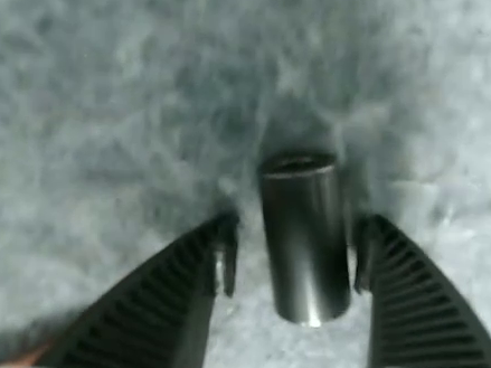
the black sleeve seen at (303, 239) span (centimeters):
3
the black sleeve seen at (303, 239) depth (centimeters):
9
